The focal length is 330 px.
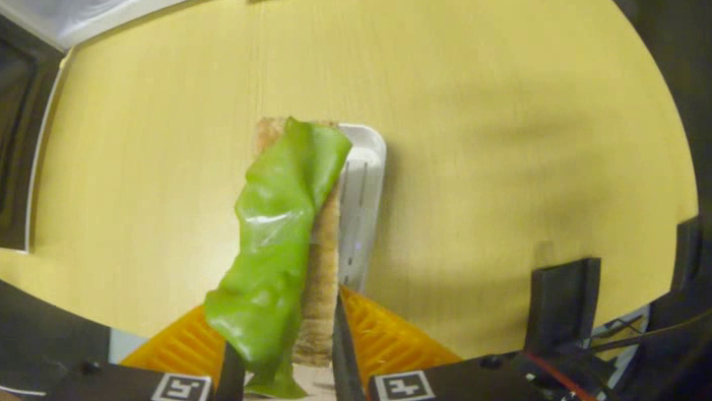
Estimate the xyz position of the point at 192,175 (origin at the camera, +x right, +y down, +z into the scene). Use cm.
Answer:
(-14.0, -2.3, 25.8)

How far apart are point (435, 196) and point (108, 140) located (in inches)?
13.15

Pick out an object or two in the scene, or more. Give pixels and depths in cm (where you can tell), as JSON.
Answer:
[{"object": "tabletop", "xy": [497, 90], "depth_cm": 24.7}, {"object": "food", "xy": [283, 232]}, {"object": "small white tray", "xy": [366, 192], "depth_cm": 23.0}]

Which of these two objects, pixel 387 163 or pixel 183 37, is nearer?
pixel 387 163

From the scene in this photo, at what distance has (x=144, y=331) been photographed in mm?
230

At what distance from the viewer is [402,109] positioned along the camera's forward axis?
25.2 cm

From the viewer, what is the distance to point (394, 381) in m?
0.075

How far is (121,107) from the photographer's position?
0.941 feet

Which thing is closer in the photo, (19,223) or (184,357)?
(184,357)

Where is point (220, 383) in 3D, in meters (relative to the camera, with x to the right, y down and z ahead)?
(-0.033, 0.060, 0.074)

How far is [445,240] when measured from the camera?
22.8 centimetres

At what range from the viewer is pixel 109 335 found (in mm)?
1002

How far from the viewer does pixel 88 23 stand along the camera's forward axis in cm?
27.2

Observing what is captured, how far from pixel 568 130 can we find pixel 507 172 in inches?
3.09

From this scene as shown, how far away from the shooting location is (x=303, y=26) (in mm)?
282

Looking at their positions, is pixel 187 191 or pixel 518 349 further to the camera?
pixel 187 191

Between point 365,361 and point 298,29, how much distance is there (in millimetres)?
317

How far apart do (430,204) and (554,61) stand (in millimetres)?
203
